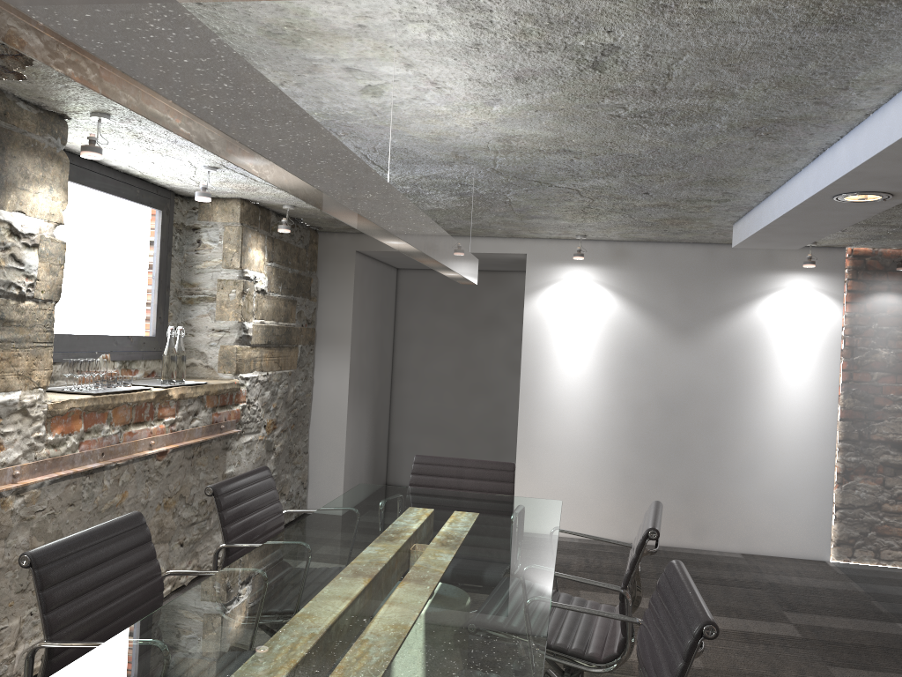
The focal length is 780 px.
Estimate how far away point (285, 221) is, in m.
4.761
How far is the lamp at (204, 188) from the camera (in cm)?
377.0
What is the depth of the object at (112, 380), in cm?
360.1
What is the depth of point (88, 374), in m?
3.333
